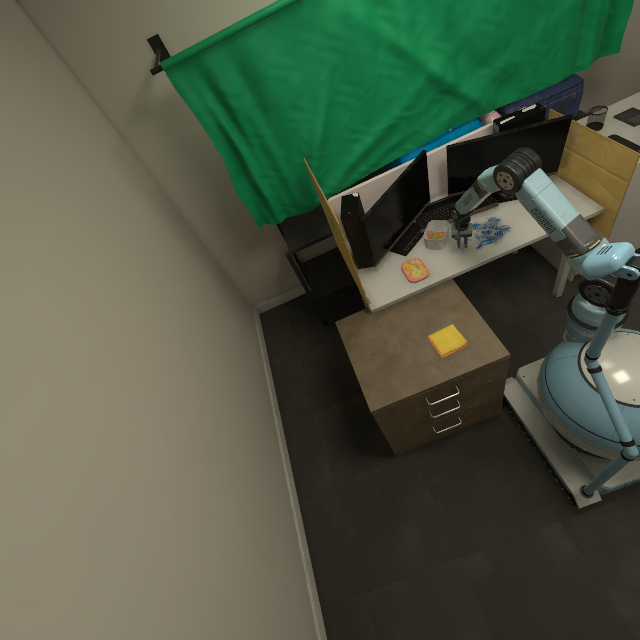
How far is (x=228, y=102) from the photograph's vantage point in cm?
159.9

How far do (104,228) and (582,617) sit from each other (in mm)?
2505

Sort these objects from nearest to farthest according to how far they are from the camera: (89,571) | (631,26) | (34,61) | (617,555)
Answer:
(89,571) < (34,61) < (617,555) < (631,26)

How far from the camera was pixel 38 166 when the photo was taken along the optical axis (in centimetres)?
119.1

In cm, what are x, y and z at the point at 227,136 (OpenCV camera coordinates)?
(-43.6, -86.4, 170.3)

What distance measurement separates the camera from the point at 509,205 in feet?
6.35

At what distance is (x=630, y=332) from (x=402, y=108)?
1.42 meters

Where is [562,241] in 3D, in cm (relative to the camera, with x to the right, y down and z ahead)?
(82.8, -26.8, 123.5)

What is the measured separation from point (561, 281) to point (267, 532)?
217.2 centimetres

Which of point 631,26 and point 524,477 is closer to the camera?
point 524,477

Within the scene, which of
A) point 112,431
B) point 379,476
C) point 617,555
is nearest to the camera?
point 112,431

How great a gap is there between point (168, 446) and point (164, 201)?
1.53 m

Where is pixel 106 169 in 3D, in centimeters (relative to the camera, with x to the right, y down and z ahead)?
(-96.3, -67.9, 163.2)

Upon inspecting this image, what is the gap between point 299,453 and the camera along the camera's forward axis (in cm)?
230.9

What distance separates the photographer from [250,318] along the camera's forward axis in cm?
288.5

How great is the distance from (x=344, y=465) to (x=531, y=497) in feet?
3.21

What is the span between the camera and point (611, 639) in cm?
144.3

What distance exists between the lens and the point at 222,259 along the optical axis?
2669mm

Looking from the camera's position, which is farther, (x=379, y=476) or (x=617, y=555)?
(x=379, y=476)

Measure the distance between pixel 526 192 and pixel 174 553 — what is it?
1.58m

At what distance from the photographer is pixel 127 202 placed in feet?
5.55

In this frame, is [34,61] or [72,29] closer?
[34,61]

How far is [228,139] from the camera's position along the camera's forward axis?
1718mm
